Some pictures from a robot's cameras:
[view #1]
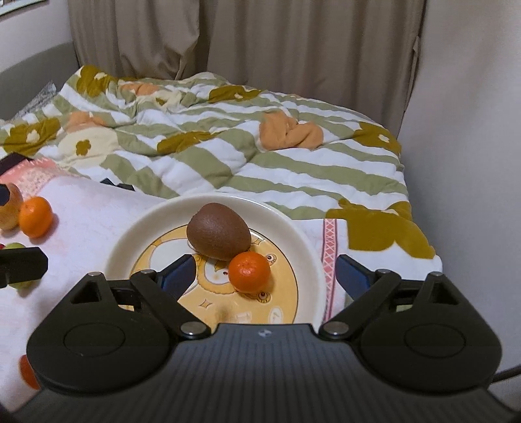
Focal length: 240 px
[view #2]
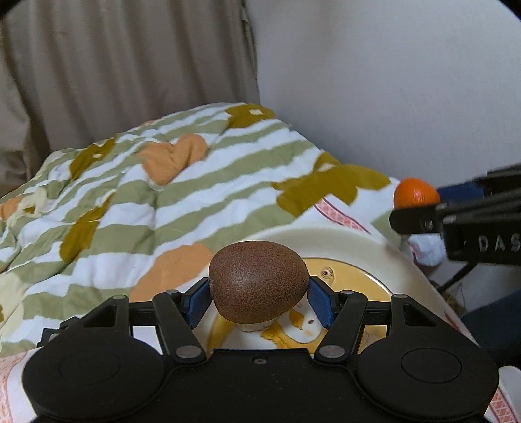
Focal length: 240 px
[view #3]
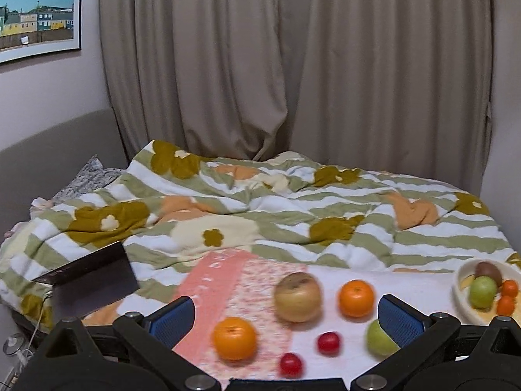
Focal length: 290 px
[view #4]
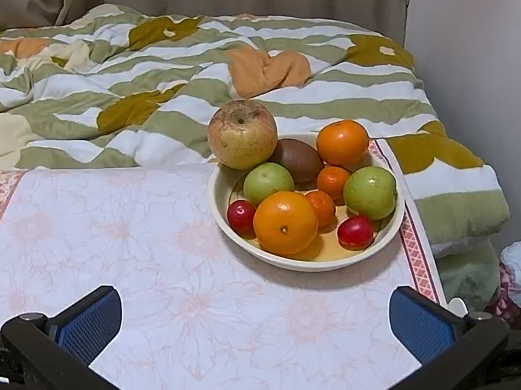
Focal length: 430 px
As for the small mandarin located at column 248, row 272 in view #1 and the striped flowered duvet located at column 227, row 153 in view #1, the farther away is the striped flowered duvet.
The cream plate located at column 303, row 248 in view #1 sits 224 millimetres from the camera.
